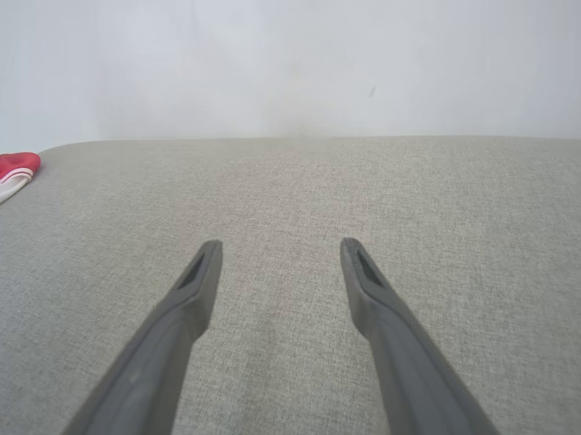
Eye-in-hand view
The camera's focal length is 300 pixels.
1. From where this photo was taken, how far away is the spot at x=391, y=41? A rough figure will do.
around 41 centimeters
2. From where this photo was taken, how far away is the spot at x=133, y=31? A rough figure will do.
around 53 centimeters
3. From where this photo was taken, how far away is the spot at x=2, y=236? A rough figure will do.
around 28 centimeters
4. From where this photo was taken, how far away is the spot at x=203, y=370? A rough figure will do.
around 14 centimeters
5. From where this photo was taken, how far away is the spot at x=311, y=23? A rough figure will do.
around 43 centimeters
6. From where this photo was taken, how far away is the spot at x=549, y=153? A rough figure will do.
around 25 centimeters
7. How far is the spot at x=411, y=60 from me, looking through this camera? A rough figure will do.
around 42 centimeters
